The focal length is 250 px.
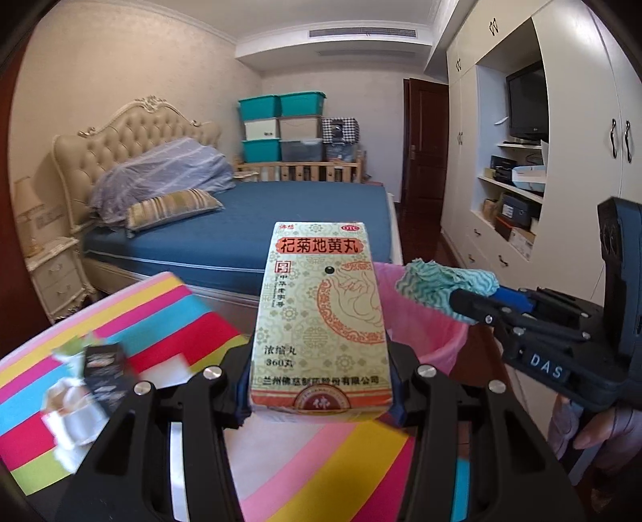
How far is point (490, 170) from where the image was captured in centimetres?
144.0

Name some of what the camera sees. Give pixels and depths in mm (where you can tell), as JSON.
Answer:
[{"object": "black packet", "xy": [106, 373]}, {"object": "bright striped cover", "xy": [160, 321], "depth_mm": 294}]

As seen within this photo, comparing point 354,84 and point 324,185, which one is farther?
point 354,84

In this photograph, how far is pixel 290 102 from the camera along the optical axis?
2.74 metres

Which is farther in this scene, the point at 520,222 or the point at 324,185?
the point at 324,185

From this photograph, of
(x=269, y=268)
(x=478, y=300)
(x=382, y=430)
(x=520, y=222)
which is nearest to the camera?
(x=269, y=268)

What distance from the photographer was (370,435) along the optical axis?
0.17 meters

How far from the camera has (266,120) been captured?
2914mm

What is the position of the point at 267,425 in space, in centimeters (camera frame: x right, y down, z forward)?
(-4.7, 14.0, 18.1)

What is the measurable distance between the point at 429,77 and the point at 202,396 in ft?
14.31

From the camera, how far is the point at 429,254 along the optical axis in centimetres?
228.8

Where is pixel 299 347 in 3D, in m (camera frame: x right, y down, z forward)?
(-0.008, 0.031, 0.089)

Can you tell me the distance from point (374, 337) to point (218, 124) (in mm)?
3400

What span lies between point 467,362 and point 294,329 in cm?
133.7

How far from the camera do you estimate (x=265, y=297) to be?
104 mm

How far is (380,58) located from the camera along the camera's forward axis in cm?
271.3

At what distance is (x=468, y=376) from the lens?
3.192ft

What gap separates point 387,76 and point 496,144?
2.53 m
